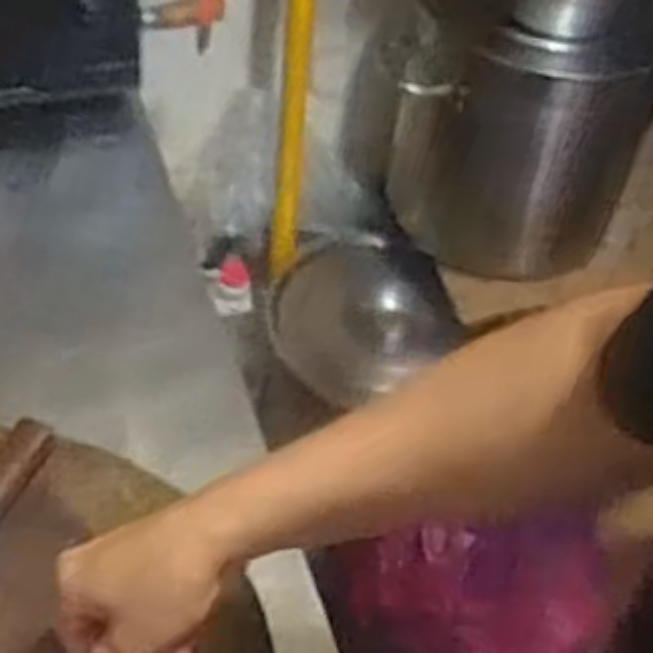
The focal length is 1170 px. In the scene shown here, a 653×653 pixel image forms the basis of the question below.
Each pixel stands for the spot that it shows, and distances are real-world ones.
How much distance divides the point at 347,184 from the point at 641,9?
1.878 feet

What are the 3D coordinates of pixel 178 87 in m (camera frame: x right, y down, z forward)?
(-0.192, -0.309, 1.519)

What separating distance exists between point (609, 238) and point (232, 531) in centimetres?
119.1

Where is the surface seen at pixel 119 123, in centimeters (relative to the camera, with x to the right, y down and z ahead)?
(-22.1, -21.7, 125.4)

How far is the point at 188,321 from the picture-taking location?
3.483 ft

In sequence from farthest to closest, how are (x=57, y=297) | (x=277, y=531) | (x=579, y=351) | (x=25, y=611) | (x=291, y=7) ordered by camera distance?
(x=291, y=7) → (x=57, y=297) → (x=25, y=611) → (x=277, y=531) → (x=579, y=351)

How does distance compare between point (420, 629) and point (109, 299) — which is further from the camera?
point (420, 629)

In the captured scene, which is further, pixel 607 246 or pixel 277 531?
pixel 607 246

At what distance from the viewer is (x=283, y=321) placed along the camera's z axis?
1.618 metres

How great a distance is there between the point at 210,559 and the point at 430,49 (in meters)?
1.078

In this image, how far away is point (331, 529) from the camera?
59.5 cm

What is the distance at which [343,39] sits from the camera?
5.368 feet

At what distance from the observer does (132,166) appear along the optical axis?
3.782ft

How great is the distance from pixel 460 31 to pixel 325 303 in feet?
1.326

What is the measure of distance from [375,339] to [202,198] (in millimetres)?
319

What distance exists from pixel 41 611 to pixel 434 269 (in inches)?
39.32

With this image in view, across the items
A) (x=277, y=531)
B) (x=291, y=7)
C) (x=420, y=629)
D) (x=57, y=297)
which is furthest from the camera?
(x=291, y=7)

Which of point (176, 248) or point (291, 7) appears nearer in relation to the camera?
point (176, 248)

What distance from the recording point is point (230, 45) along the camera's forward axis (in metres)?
1.508

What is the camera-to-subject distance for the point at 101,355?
1.035m

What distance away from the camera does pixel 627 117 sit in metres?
1.430

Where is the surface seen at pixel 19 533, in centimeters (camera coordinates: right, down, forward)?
(-20.7, 13.9, 78.0)

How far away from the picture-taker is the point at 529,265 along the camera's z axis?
161.7 cm
